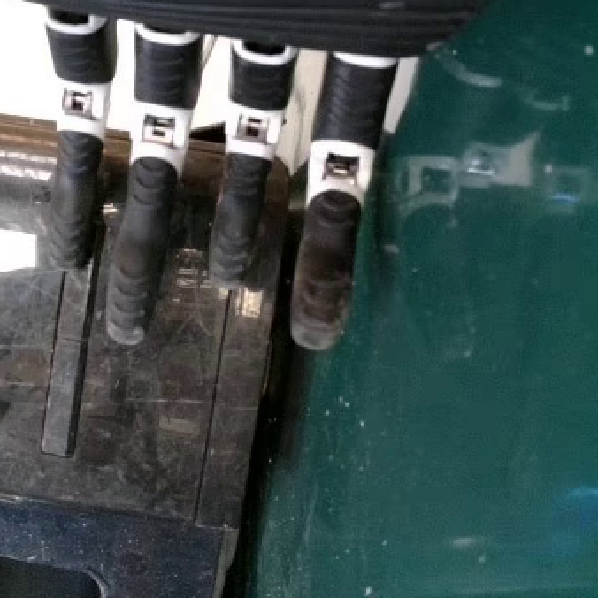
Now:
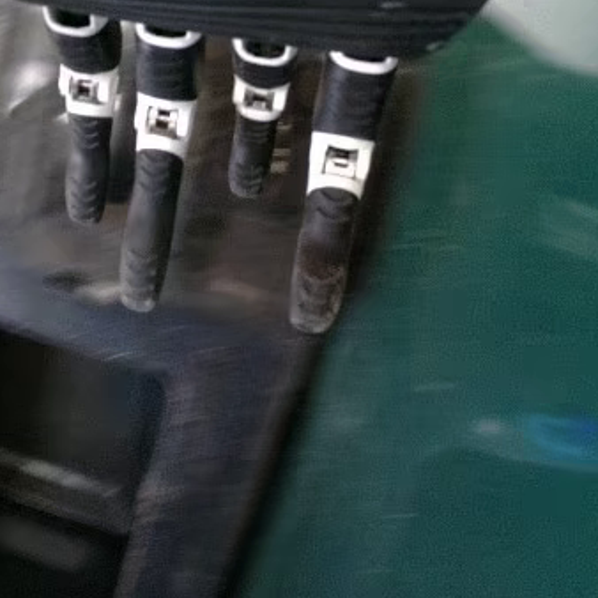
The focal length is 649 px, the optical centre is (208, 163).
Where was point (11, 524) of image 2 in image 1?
out of view
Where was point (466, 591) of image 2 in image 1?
out of view
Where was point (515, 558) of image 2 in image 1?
out of view
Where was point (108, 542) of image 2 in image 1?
out of view
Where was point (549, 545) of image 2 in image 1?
out of view
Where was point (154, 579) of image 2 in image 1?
out of view
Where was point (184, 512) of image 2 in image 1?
out of view
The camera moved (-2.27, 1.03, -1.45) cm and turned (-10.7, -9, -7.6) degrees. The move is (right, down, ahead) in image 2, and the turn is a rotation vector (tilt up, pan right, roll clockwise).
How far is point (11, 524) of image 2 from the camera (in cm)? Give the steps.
Match in image 1: out of view, so can't triangulate
Depth by eye ≈ 45.4 cm
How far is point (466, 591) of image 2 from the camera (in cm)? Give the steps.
Match in image 1: out of view, so can't triangulate
Depth by eye ≈ 24.7 cm
